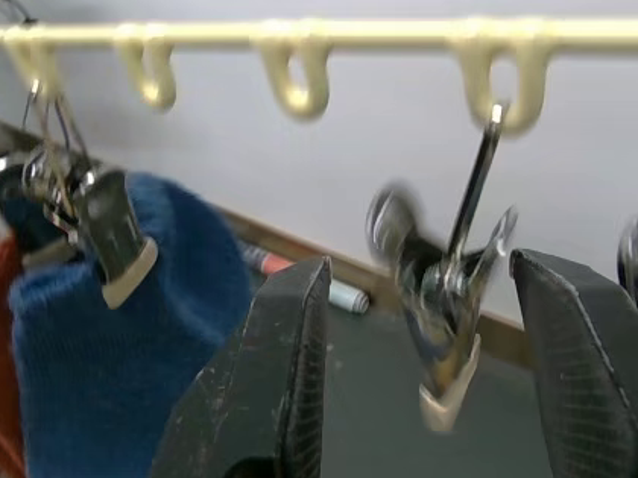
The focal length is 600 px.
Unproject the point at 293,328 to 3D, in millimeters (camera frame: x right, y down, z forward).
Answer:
(-3, 11, 74)

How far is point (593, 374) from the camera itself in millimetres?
70

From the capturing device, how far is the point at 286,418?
65mm

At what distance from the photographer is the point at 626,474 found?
0.200ft

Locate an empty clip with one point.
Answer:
[450,305]

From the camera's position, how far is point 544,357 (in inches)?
3.44

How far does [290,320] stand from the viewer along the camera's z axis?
77 millimetres

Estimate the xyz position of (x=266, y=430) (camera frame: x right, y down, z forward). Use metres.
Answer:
(-0.005, 0.020, 0.064)

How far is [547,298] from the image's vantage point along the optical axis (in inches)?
3.41

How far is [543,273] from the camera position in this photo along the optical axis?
9.1 centimetres

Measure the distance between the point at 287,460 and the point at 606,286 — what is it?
0.048m

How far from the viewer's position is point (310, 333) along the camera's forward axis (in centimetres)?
7.7
